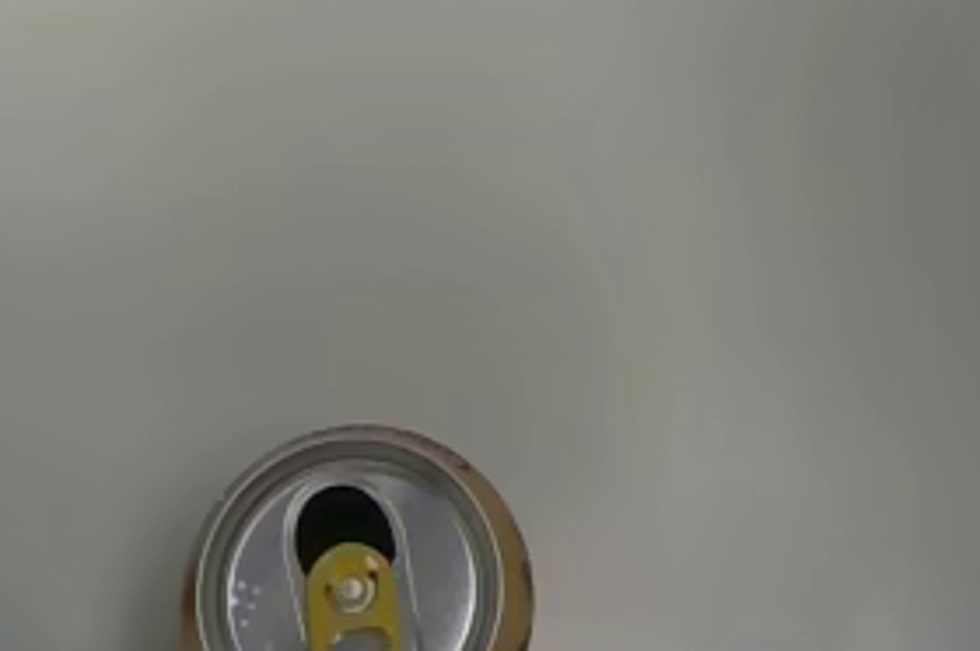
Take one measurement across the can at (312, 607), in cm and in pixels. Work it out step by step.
True span ≈ 6.3 cm
Endpoints: (183, 607), (530, 607)
Span in pixels = 530 − 183 = 347 px
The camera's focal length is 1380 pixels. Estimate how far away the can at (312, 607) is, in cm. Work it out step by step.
Depth = focal length × true span ÷ span in pixels = 1380 × 6.3 ÷ 347 = 25.1 cm
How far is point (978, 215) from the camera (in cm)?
41.2
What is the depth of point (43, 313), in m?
0.394
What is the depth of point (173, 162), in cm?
41.5
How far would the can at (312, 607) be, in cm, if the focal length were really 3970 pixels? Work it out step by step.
Depth = focal length × true span ÷ span in pixels = 3970 × 6.3 ÷ 347 = 72.1 cm
